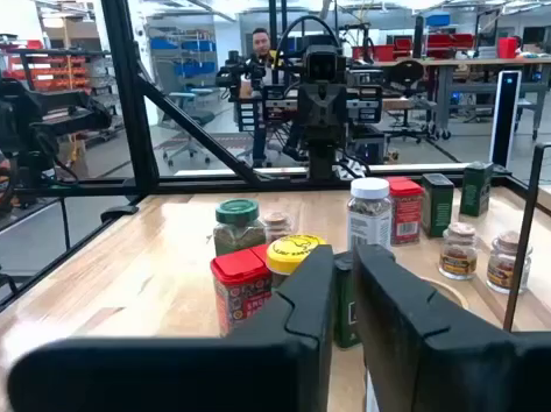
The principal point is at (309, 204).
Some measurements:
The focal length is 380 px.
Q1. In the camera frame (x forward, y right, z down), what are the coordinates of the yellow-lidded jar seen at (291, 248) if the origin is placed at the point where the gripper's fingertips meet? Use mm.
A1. (180, -22, 19)

